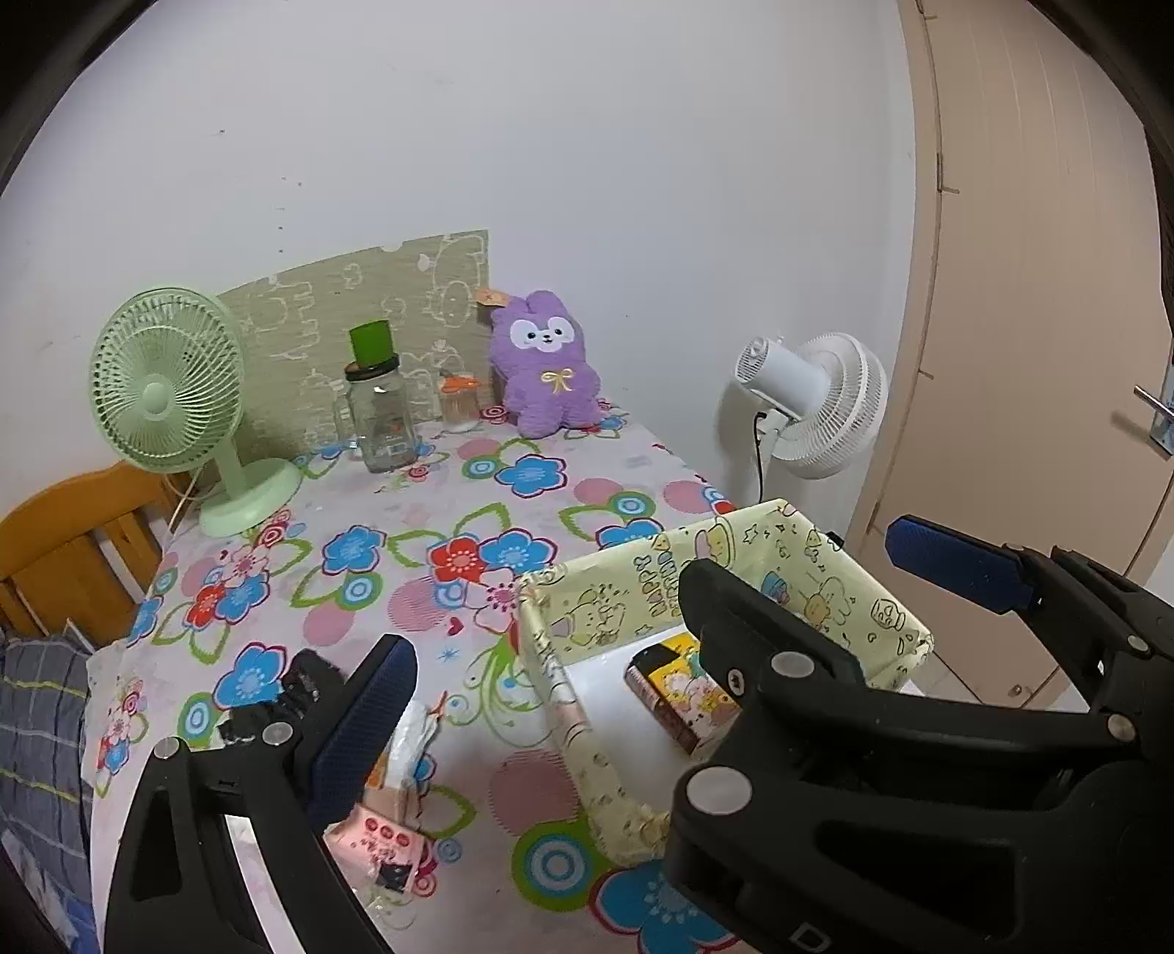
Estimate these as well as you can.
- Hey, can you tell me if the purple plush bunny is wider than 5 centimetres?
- Yes
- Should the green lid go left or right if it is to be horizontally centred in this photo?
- Right
